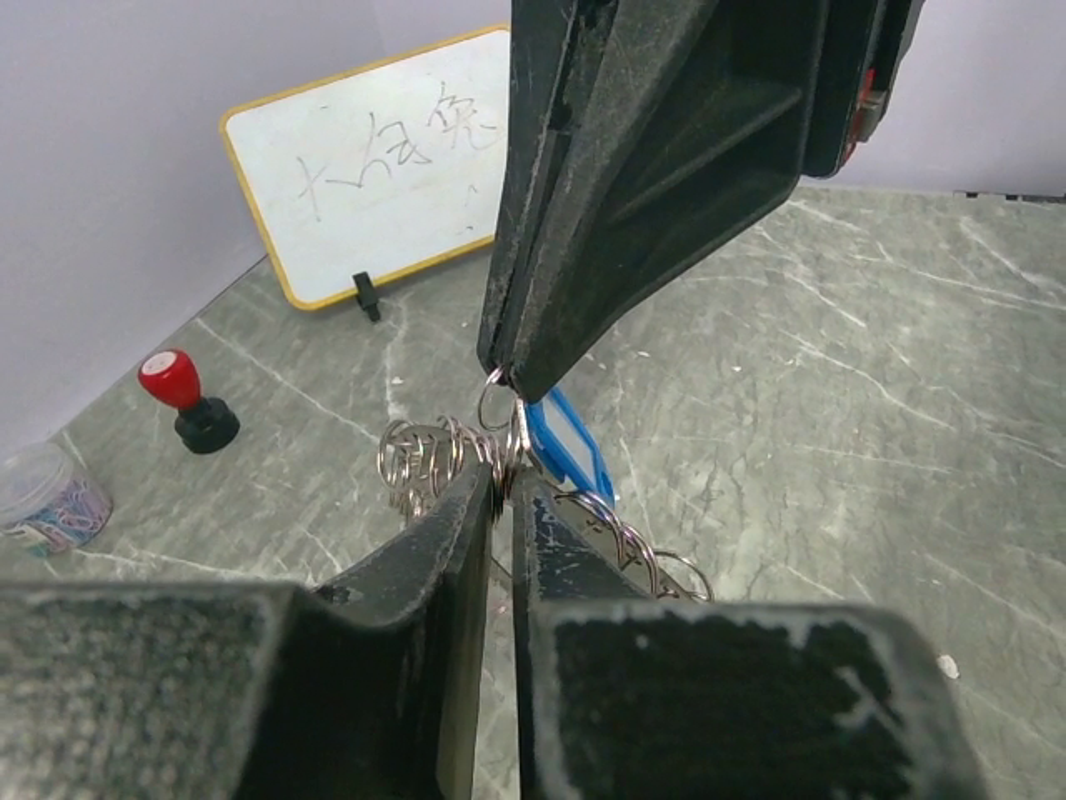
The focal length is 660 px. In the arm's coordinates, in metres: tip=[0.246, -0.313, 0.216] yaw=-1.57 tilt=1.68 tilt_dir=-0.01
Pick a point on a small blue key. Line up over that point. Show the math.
Small blue key: pixel (560, 440)
Where the gripper would land: (537, 486)
Error right in the image ≈ 0.006 m
Error up in the image ≈ 0.009 m
Image right, in the arm's axes = (cos(yaw), sin(yaw)) = (cos(-1.57), sin(-1.57)) = (0.001, -1.000)
Image up, in the arm's axes = (-sin(yaw), cos(yaw)) = (1.000, 0.001)
Move = error right × image right + error up × image up = 0.006 × (0.001, -1.000) + 0.009 × (1.000, 0.001) = (0.009, -0.006) m
Goal = tip + move = (0.246, -0.313) + (0.009, -0.006) = (0.255, -0.319) m
Length of the move = √(0.009² + (-0.006)²) = 0.011 m
Already lined up (within 0.02 m)? 0.011 < 0.02, so yes
